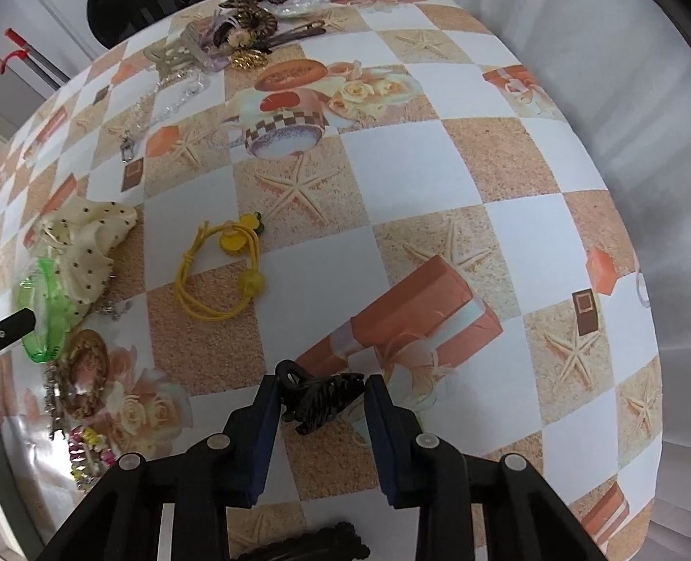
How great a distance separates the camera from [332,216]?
0.517 ft

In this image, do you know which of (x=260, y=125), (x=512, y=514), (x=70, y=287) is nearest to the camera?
(x=512, y=514)

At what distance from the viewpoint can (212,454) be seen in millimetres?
60

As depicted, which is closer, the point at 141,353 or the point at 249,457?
the point at 249,457

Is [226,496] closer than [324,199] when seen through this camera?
Yes

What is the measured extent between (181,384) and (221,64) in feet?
0.82

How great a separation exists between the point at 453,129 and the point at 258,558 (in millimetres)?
284

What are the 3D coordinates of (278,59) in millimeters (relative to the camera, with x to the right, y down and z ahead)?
(-48, -179, 191)

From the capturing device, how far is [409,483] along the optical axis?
59mm

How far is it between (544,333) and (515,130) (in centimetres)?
13.7

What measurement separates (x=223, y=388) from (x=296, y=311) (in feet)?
0.18

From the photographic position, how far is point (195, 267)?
0.15 metres

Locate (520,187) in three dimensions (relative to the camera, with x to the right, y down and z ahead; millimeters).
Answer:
(109, -60, 159)

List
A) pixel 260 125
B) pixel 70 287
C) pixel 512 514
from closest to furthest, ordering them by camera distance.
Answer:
pixel 512 514 < pixel 70 287 < pixel 260 125

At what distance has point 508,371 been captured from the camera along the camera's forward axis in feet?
0.45

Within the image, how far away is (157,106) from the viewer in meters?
0.19

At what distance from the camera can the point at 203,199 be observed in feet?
0.54

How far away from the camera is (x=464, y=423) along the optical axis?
0.13 m

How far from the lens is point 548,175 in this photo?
0.16m

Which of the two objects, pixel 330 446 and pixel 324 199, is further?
pixel 324 199

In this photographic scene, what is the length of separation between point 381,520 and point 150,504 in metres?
0.12

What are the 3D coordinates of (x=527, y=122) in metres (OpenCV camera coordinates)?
(0.136, -0.120, 0.172)

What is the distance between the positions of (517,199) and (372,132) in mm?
96
